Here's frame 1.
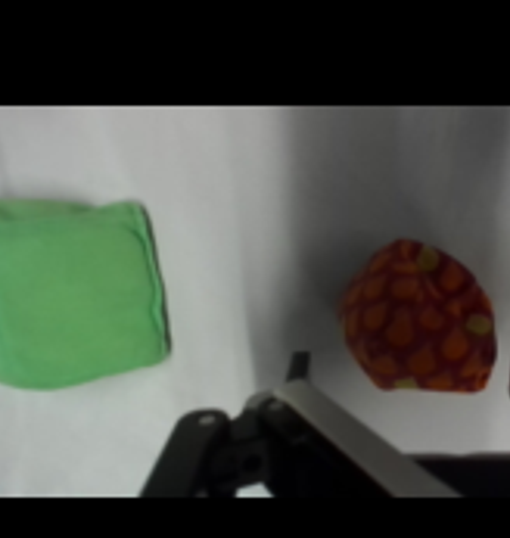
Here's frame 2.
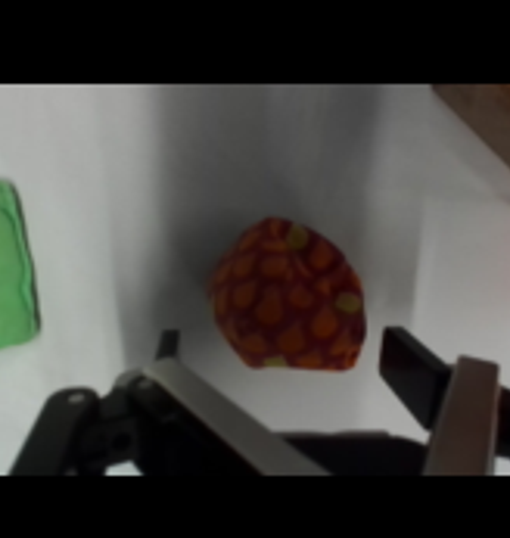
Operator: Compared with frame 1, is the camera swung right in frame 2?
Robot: yes
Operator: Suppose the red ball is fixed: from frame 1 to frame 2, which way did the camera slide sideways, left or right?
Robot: right
